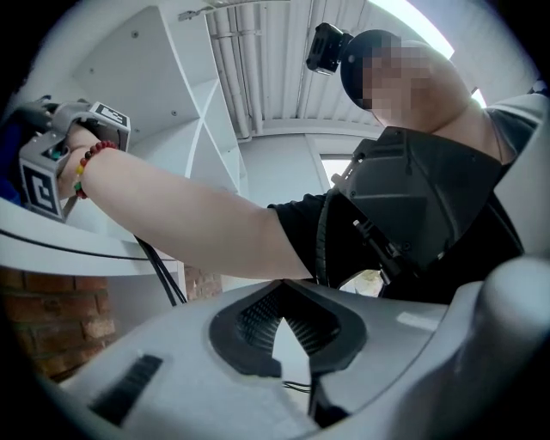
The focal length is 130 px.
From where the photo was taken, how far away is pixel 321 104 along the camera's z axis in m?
1.29

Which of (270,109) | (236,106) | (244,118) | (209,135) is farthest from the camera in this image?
(270,109)

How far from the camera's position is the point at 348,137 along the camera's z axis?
1.60m

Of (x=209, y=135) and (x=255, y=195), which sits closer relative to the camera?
(x=209, y=135)

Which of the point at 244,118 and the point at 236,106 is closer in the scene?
the point at 236,106

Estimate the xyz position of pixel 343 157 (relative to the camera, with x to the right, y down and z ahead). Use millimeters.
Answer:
(1050, -1002, 1866)

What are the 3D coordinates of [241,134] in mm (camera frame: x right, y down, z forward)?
(-391, -912, 1222)

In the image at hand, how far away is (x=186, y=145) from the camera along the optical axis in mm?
212

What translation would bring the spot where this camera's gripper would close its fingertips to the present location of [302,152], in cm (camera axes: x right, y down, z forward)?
(29.1, -87.2, 136.2)

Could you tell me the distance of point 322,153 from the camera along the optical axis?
1.83m

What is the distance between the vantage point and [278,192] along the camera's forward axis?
1.30 metres

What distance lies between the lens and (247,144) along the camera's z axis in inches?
58.76

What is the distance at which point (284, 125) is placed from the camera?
4.742ft

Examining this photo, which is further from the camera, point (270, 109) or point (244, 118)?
point (270, 109)

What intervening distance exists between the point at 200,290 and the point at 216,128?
0.88 m

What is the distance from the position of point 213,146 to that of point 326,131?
1757mm

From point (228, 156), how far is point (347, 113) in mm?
1867

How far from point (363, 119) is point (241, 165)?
6.771 feet

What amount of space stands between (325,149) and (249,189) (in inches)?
52.35

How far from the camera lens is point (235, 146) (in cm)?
69.5

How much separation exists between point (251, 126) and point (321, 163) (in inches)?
37.01

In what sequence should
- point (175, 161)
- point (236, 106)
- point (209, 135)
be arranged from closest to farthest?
point (175, 161)
point (209, 135)
point (236, 106)

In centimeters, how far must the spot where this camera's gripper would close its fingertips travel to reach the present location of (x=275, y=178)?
133.4

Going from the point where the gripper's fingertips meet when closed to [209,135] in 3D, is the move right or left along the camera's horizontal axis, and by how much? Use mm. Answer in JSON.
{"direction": "left", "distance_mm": 196}

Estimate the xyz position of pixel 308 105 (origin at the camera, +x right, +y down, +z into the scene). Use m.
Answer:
(0.374, -1.446, 1.311)

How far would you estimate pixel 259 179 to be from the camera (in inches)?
52.76
